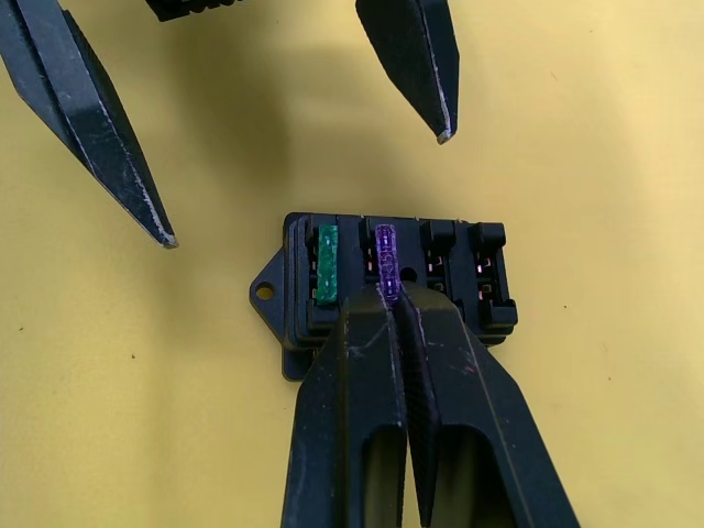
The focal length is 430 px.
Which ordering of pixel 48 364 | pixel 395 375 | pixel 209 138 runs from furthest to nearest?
1. pixel 209 138
2. pixel 48 364
3. pixel 395 375

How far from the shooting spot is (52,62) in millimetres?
88

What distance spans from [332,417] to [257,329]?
73 mm

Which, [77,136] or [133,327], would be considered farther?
[133,327]

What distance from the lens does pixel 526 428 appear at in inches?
2.42

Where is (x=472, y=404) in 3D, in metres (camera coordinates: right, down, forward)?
(0.016, 0.020, 0.061)

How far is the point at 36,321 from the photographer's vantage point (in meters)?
0.116

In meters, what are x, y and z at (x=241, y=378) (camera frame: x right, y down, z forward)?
(-0.033, 0.034, 0.125)

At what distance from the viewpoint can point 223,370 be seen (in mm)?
124

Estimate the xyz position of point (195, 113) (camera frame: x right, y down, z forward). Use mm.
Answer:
(-52, -48, 141)

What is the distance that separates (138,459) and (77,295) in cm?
4.7

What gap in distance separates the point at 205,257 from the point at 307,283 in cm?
3.6

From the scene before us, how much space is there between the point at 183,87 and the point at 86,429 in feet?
0.344

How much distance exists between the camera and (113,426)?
114 millimetres

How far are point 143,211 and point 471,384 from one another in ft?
0.241

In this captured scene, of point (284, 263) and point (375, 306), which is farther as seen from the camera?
point (284, 263)

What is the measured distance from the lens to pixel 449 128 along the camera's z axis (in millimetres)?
110

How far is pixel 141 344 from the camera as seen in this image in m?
0.121

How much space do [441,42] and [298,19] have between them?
7.8cm

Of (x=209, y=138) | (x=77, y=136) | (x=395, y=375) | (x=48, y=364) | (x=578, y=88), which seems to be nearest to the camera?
(x=395, y=375)

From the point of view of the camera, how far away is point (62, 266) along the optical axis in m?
0.121

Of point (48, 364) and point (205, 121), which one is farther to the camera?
point (205, 121)

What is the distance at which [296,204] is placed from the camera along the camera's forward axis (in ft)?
0.473
